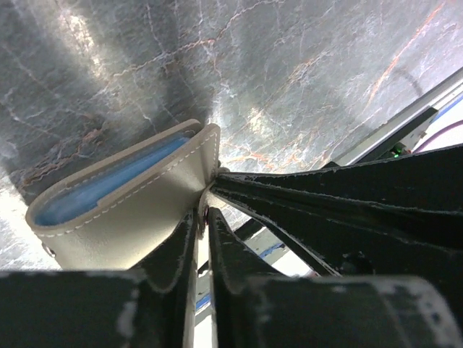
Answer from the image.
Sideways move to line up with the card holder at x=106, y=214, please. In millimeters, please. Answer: left by 33 mm
